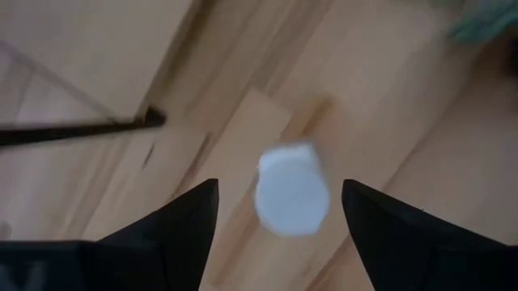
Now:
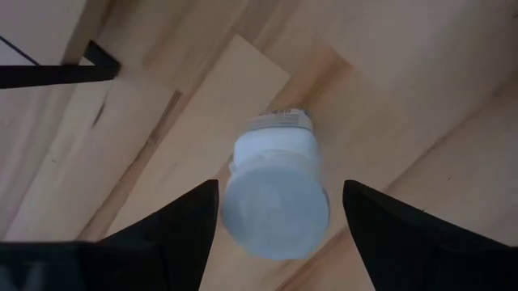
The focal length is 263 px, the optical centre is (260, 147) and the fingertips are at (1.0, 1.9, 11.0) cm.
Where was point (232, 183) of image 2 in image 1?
[258, 194]
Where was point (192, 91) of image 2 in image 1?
[220, 132]
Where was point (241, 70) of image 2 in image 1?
[256, 112]
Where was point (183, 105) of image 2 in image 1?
[213, 144]
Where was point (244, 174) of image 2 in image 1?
[268, 177]
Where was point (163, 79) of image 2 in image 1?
[199, 124]
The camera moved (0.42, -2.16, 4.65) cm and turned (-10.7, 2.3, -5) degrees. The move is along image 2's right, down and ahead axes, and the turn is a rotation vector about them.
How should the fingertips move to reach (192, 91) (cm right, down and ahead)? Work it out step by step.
Match in image 1: (220, 132)
Lens distortion: small
Without the rotation = (220, 132) rotated by (10.7, -2.3, 5) degrees = (211, 77)
Shift in x = 211 - 192 = 19 px
Pixels from centre = 211 - 260 = -49 px
Depth = (focal length * move right - pixels from centre * move ahead) / shift = (263 * 0.42 - (-49) * 4.65) / 19 = (110.46 - (-227.85)) / 19 = 338.31 / 19 = 17.8 cm
Right of the camera = (x - centre x) * depth / focal length = (192 - 260) * 17.8 / 263 = -4.6 cm
Down from the camera = (y - centre y) * depth / focal length = (91 - 147) * 17.8 / 263 = -3.8 cm
From the fingertips = (right, down, depth) - fingertips = (-4.6, -3.8, 17.8) - (1.0, 1.9, 11.0) = (-5.6, -5.7, 6.8) cm
Between the fingers? no
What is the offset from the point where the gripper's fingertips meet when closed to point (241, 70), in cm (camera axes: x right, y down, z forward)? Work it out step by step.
Match in image 1: (256, 112)
Lens distortion: small, but the parallax is too slight for a reliable depth
Estimated depth: about 16.1 cm
Right of the camera = (x - centre x) * depth / focal length = (241 - 260) * 16.1 / 263 = -1.2 cm
Down from the camera = (y - centre y) * depth / focal length = (70 - 147) * 16.1 / 263 = -4.7 cm
From the fingertips = (right, down, depth) - fingertips = (-1.2, -4.7, 16.1) - (1.0, 1.9, 11.0) = (-2.2, -6.6, 5.1) cm
Between the fingers? no
